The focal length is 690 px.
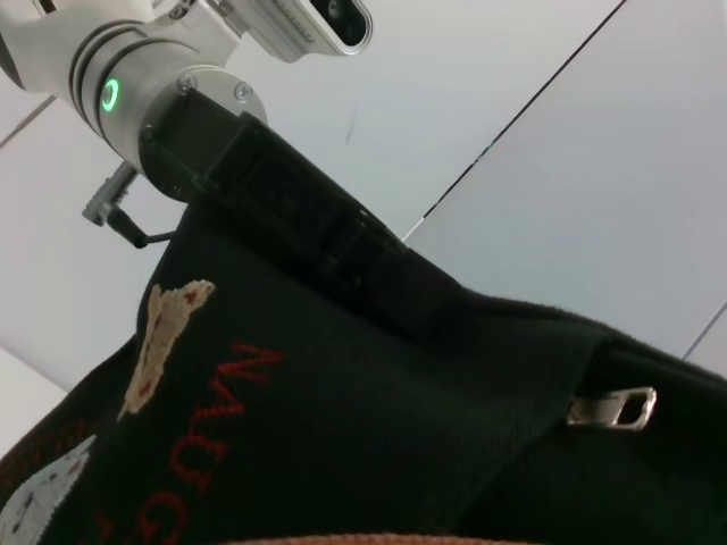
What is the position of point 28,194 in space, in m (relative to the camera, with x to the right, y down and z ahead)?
(-0.320, -0.074, 0.651)

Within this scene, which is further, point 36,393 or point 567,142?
point 567,142

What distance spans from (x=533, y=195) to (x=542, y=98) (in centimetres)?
17.4

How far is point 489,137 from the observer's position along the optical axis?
2.885ft

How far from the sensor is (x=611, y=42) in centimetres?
87.8

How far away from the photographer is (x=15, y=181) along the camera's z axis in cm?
64.2

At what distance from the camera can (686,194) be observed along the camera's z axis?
0.668 m

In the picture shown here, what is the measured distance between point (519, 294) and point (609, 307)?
9.7 centimetres

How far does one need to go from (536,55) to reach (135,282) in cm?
55.9

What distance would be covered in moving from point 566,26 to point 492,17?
0.372 ft

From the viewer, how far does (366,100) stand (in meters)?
0.789

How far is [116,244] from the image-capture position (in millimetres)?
703

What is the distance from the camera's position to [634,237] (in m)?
0.670

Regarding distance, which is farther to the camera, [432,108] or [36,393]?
[432,108]

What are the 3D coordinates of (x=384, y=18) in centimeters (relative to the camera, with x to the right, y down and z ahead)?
(1.5, -28.5, 77.3)

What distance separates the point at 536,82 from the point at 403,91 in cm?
19.3

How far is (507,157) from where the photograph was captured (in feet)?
2.789

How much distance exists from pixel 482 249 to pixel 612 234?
146 millimetres

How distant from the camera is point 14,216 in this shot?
65.1cm

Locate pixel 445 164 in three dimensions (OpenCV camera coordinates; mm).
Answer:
(93, -138, 861)
